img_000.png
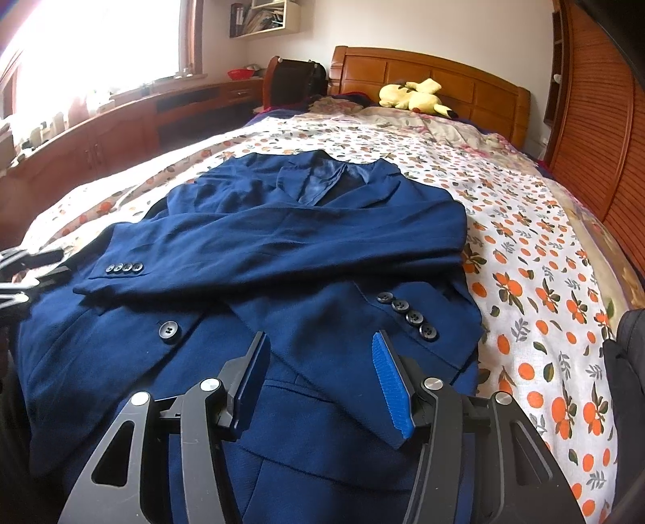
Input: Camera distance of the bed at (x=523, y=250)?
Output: 0.307 m
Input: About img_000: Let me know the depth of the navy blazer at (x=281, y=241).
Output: 0.238 m
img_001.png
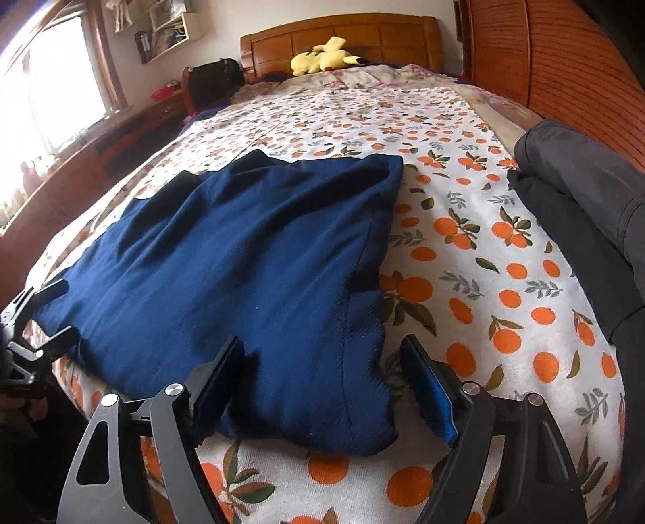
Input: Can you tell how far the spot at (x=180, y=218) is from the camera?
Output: 0.241 m
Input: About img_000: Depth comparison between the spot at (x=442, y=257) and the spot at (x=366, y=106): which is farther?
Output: the spot at (x=366, y=106)
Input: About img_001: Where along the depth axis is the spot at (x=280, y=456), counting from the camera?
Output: 0.104 m
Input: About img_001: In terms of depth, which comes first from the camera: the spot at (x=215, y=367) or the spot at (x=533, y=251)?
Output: the spot at (x=215, y=367)
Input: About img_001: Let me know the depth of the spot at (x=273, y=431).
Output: 0.094 m
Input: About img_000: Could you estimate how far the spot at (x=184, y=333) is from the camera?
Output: 0.173 m
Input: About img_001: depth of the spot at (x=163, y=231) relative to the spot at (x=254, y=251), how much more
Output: 0.050 m
